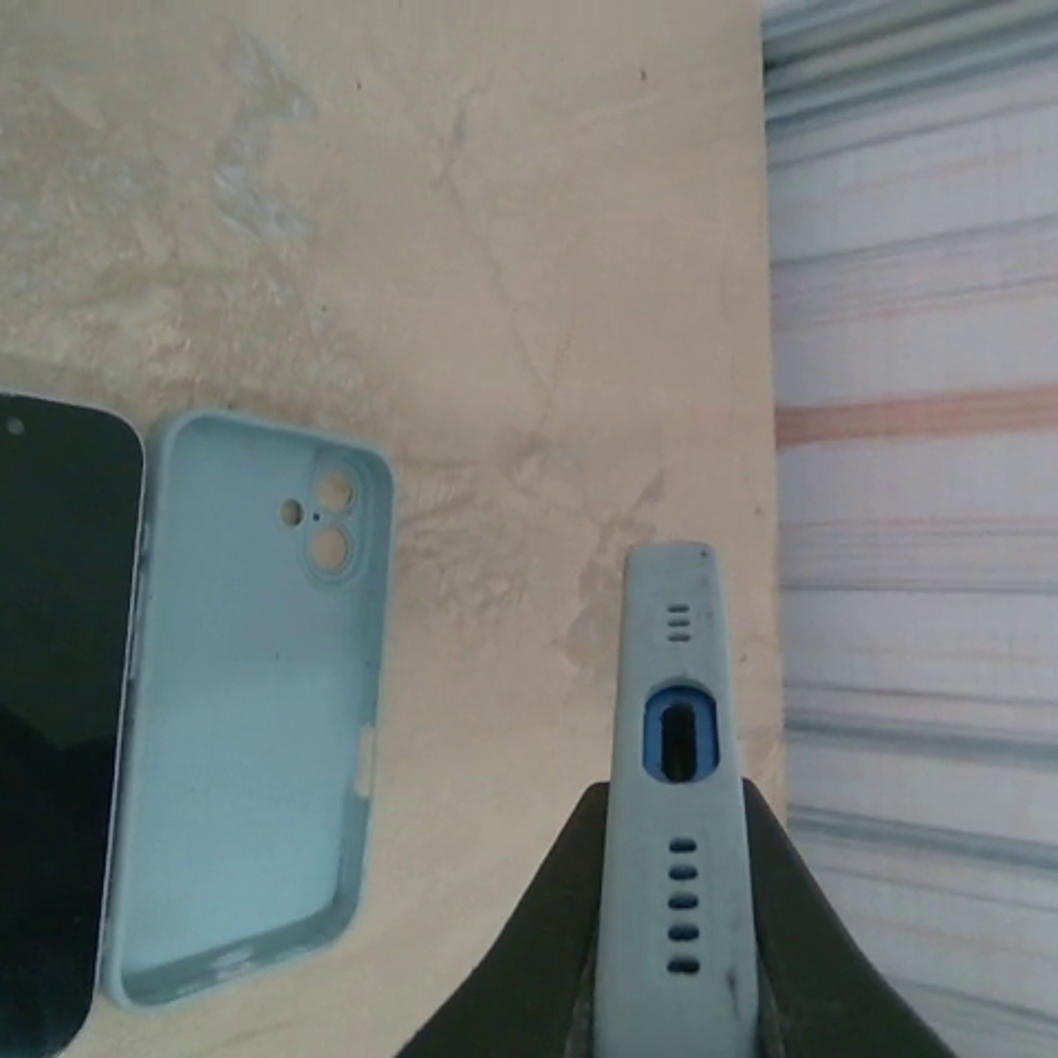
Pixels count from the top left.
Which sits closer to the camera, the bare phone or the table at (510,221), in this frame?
Going with the bare phone.
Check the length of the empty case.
I'd put the empty case at 15.1 cm.
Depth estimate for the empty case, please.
Maybe 23.6 cm.
